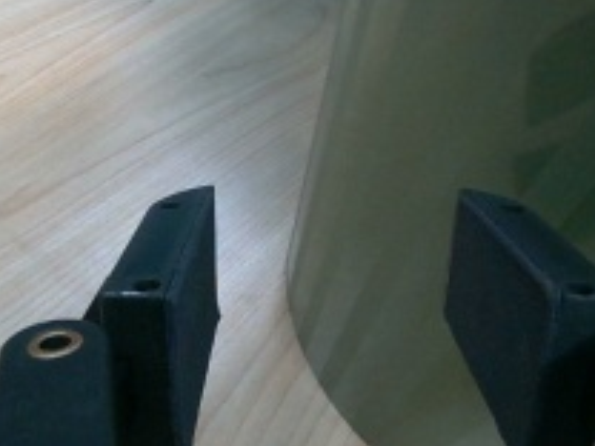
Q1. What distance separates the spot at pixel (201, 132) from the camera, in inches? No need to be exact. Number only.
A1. 10

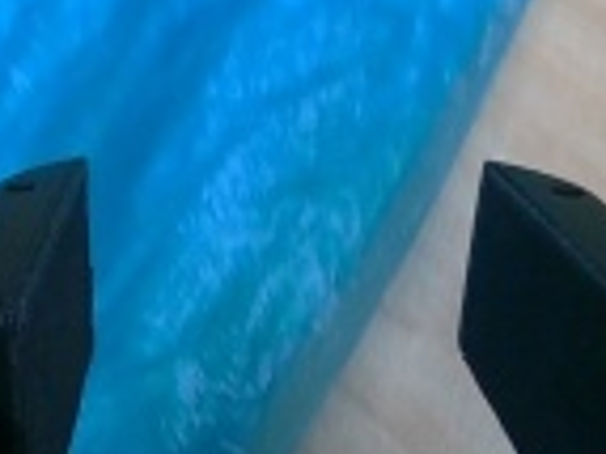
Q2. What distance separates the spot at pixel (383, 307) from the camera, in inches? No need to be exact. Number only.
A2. 6

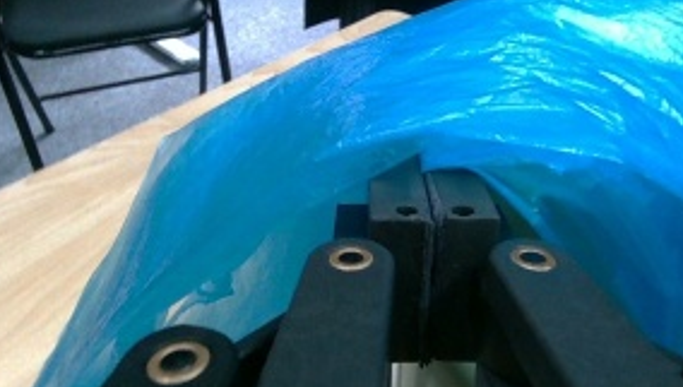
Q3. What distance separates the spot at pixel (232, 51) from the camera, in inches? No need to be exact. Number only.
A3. 70

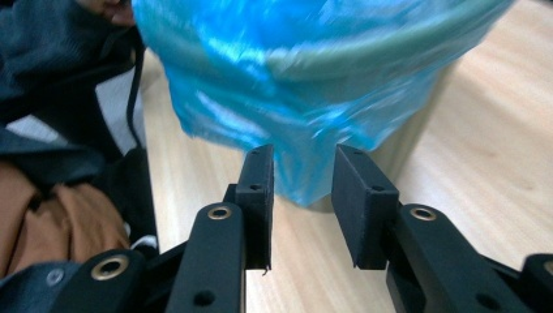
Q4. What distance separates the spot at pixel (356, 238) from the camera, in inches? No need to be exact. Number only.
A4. 3

